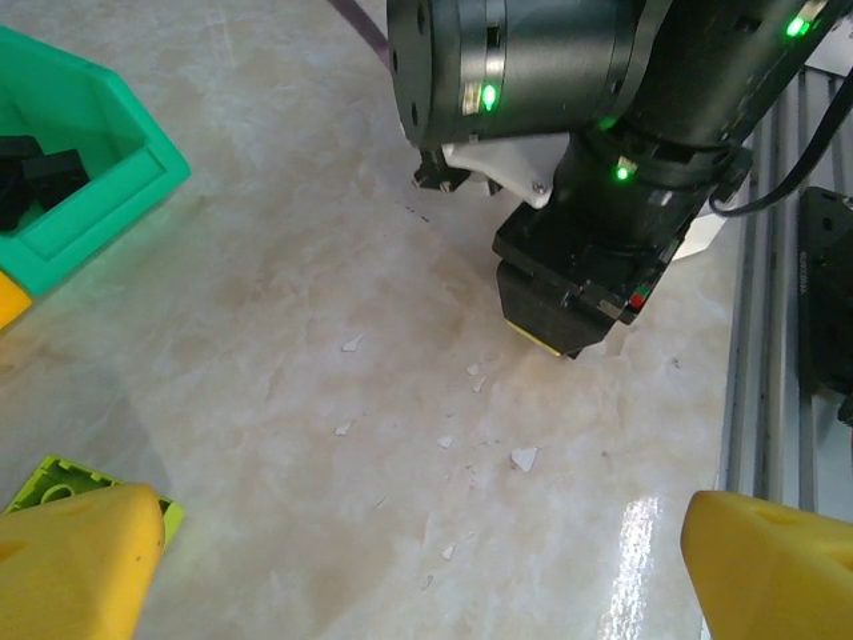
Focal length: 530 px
How far off is the lime lego at column 53, row 484 from the hand's fingertips?

218 mm

